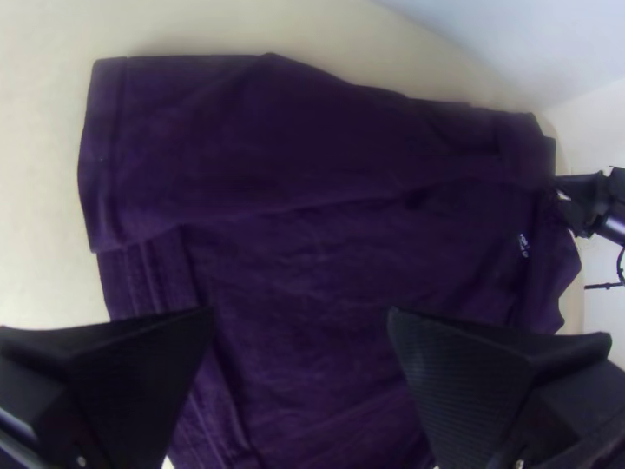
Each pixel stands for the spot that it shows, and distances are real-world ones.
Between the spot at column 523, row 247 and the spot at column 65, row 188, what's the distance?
0.48 m.

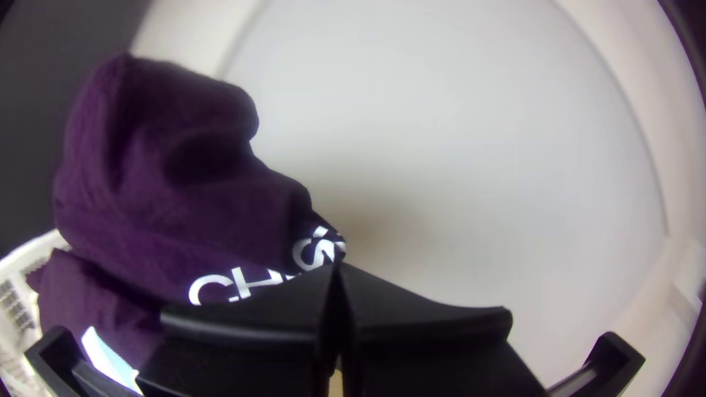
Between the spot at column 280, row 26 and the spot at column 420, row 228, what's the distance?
0.59 m.

